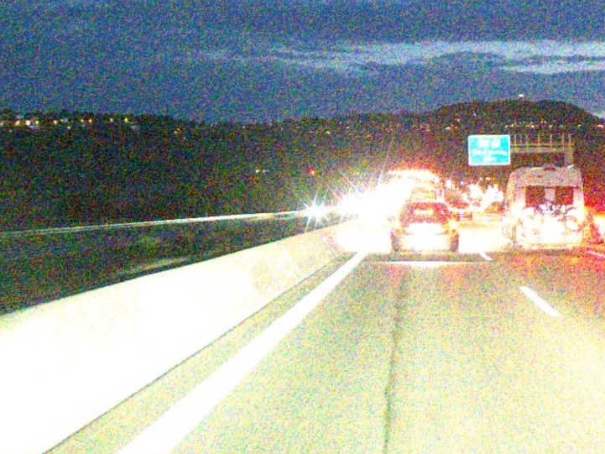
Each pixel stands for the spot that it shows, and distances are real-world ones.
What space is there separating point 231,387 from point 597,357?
3947 mm

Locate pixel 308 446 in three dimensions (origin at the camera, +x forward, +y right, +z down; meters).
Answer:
(8.50, 0.04, 1.30)

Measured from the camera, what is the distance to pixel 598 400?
10.3 meters

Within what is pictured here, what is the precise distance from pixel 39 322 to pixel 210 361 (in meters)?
4.15

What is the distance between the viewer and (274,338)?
49.8ft

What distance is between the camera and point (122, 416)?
384 inches

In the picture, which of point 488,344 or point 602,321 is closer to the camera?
point 488,344

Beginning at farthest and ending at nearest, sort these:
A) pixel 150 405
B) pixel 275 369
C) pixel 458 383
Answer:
pixel 275 369 > pixel 458 383 > pixel 150 405

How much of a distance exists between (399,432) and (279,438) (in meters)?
0.82

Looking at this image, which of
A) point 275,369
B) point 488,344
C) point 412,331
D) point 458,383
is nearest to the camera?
point 458,383

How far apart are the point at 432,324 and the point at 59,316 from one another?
8038 millimetres

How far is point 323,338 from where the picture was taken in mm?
15048

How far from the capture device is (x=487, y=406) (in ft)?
33.2

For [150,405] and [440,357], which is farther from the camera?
[440,357]

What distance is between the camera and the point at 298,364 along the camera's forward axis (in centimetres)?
1277

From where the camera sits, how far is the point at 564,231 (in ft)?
121

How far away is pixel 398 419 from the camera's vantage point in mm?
9487

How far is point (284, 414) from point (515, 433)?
5.96 ft

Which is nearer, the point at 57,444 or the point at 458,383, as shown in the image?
the point at 57,444

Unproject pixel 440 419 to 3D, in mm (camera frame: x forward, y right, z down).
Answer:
(9502, 971, 1285)

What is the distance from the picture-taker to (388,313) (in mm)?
18474

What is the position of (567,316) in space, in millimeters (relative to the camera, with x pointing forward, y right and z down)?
(17547, 3474, 1131)

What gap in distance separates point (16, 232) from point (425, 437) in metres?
68.9
